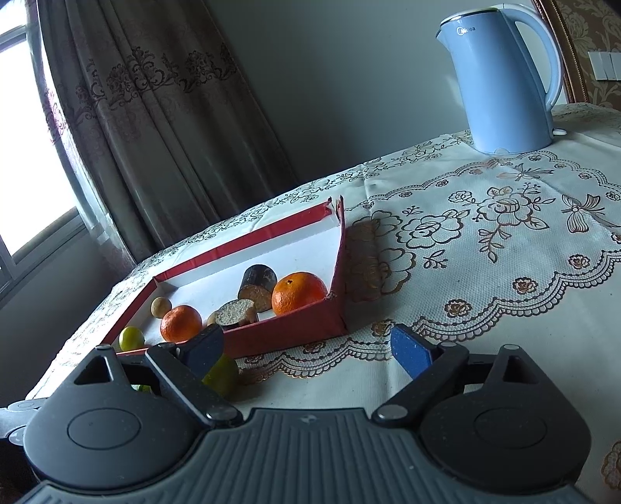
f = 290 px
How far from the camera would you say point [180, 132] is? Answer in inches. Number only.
35.8
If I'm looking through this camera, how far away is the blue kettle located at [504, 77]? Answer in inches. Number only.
11.1
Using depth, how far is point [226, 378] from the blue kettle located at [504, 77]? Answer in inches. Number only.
19.3
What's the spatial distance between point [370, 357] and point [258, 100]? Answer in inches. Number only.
53.2
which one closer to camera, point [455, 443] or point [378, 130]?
point [455, 443]
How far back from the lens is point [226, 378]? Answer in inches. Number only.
7.3
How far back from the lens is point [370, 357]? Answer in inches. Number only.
6.7
